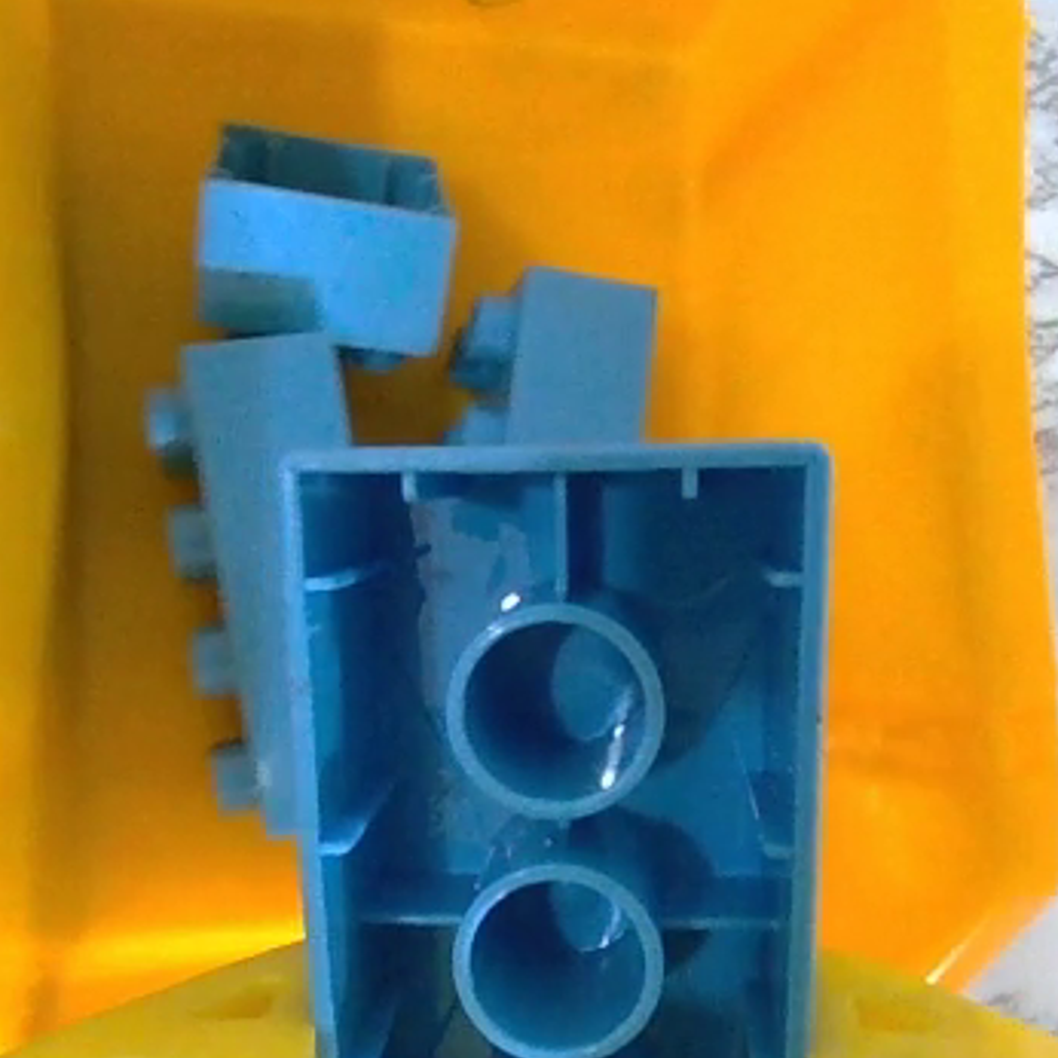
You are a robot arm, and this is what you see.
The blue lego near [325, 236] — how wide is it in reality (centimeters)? 3.2 centimeters.
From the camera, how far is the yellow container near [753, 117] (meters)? 0.181 meters.
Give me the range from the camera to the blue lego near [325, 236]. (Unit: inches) 6.1 inches.
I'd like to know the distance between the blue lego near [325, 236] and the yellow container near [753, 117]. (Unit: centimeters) 7.0 centimeters.
